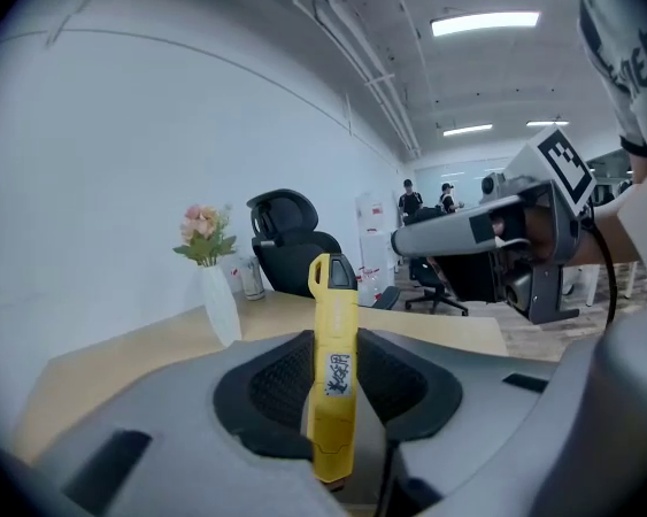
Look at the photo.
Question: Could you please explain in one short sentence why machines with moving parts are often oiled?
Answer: Oil reduces friction and wear between the moving parts.

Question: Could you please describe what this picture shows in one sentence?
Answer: A gripper holds a yellow cutter-like tool in front of a wooden table with a white vase of flowers, with a black office chair behind it and people in the background.

Question: Determine whether the knife at pixel (334,379) is positioned at a distance of less than 20 cm from the camera. Return a boolean.
Answer: true

Question: Need depth of the spot at (243,261) from the camera.
Answer: approximately 67.5 cm

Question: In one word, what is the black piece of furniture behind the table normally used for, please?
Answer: Sitting

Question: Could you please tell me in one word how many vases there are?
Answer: One

